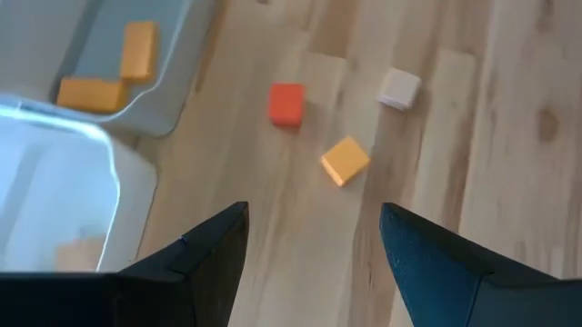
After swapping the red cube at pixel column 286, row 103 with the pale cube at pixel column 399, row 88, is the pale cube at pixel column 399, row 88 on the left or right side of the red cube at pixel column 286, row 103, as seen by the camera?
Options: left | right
left
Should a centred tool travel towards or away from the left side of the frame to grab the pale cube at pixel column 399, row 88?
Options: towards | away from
away from
